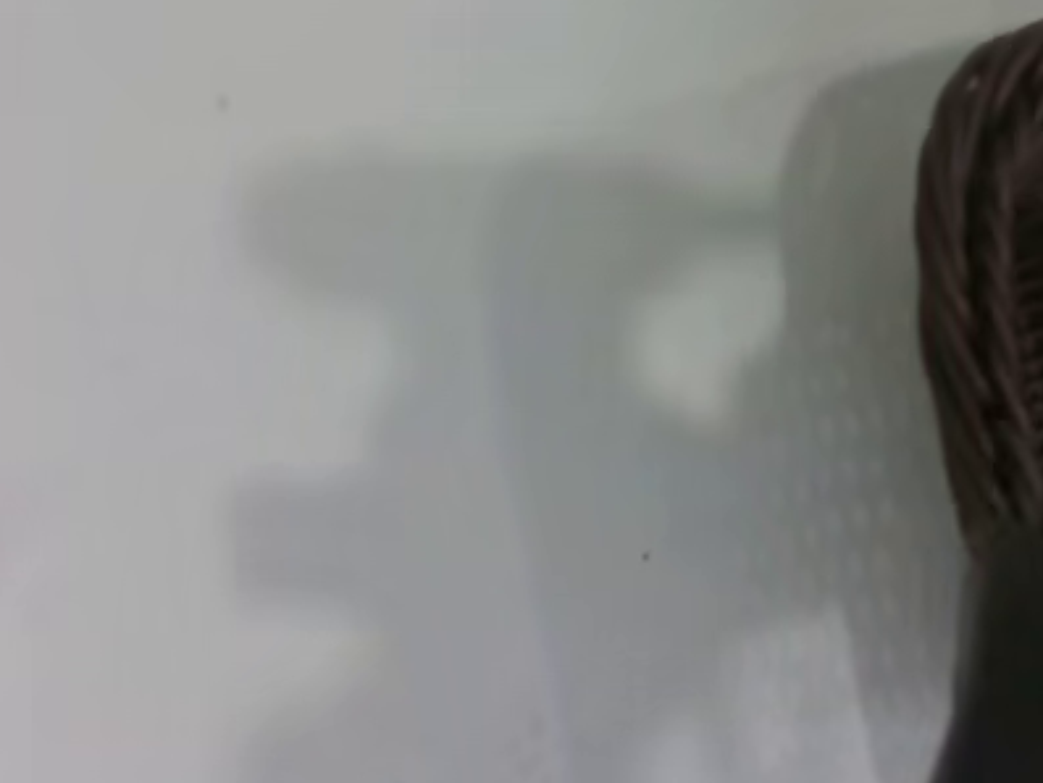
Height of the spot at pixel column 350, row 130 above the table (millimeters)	0
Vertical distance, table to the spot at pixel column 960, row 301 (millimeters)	97
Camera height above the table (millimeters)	368
